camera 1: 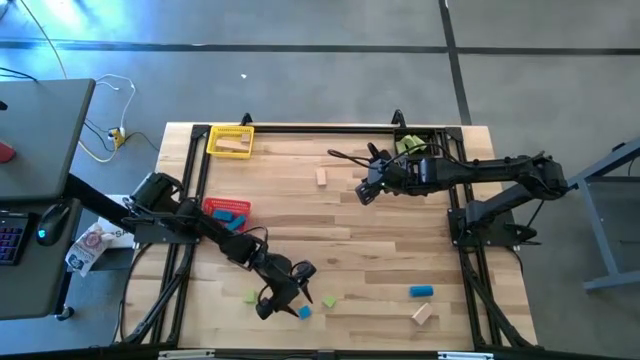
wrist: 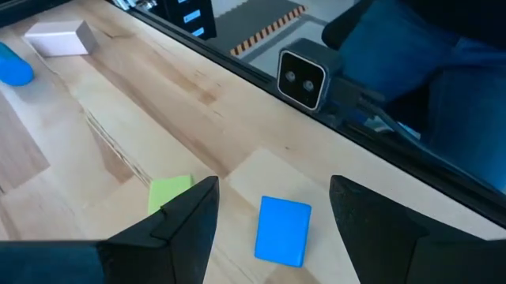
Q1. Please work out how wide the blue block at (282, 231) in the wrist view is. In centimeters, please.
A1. 2.9 centimeters

